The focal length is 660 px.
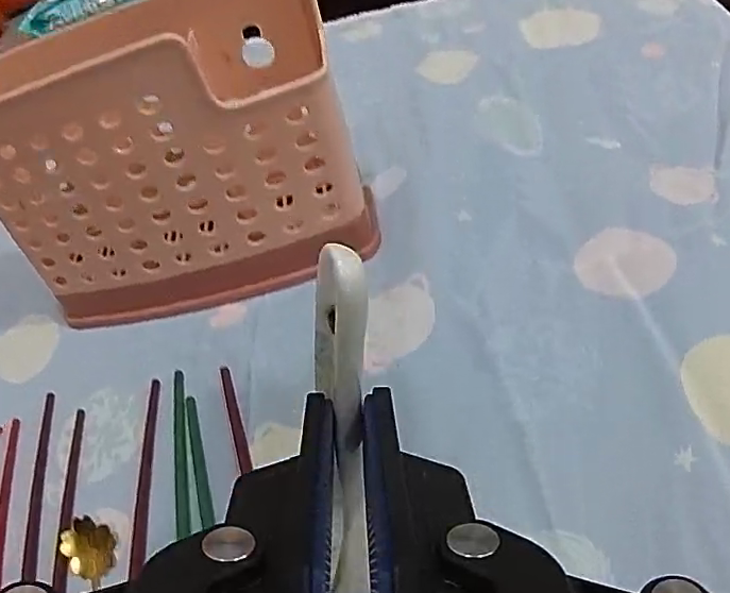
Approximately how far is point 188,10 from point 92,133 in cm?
7.9

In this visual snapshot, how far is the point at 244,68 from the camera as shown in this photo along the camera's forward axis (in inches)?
12.26

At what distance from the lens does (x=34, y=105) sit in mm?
247

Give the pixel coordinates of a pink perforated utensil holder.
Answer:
[153,174]

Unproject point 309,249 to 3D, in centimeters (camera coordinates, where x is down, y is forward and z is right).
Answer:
(-2.3, 32.8, -2.8)

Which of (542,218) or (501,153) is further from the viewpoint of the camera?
(501,153)

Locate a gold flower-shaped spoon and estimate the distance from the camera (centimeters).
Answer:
(86, 541), 25.2 centimeters

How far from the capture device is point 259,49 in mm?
305

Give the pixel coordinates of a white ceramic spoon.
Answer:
[338,314]

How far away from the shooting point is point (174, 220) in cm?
30.1

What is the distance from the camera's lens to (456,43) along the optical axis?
456mm

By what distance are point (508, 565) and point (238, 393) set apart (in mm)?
237

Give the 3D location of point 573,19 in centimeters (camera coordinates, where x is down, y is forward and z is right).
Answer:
(-20.4, 44.5, 15.7)

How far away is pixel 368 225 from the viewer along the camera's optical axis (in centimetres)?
33.1

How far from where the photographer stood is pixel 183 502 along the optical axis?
0.858ft

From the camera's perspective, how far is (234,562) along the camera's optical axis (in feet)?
0.24

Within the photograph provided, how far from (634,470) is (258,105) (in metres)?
0.21

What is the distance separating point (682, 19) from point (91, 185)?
41.6 centimetres

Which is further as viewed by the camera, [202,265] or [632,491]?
[202,265]

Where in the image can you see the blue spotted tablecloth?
(662,386)

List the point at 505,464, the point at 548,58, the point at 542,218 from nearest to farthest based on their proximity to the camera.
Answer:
1. the point at 505,464
2. the point at 542,218
3. the point at 548,58
